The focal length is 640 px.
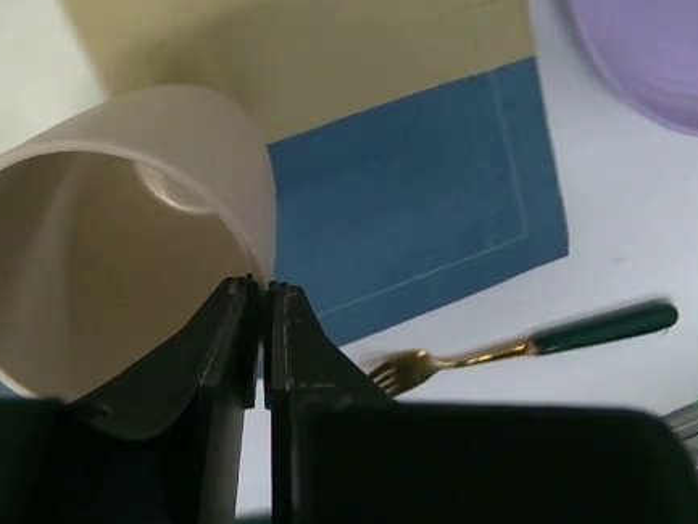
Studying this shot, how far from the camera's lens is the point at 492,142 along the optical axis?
0.963 feet

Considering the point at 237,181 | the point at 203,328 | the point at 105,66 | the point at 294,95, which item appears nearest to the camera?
the point at 203,328

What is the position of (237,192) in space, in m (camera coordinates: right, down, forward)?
(-0.028, -0.017, 0.156)

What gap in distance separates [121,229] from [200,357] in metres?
0.130

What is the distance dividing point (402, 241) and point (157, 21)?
0.146 m

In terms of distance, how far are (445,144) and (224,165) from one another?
5.80 inches

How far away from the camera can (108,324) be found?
187 millimetres

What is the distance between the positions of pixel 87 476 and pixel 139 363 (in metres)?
0.055

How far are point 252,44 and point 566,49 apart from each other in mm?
140

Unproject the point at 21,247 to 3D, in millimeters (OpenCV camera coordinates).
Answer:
(-91, -4, 168)

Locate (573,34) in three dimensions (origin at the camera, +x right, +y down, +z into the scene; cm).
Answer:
(9.8, -10.0, 28.3)

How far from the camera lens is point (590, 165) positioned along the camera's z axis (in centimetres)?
31.4

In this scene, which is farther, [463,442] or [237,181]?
[237,181]

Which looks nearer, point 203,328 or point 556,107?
point 203,328

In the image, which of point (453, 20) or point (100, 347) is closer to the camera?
point (100, 347)

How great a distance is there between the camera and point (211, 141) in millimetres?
174

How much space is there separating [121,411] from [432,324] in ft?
0.869

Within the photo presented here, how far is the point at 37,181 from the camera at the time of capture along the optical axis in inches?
6.75

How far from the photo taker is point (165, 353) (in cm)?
9.7

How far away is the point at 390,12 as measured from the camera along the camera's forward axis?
256 mm

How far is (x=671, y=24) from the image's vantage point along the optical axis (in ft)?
0.961

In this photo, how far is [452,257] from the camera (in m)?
0.314

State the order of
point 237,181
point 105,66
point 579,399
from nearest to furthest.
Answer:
point 237,181
point 105,66
point 579,399
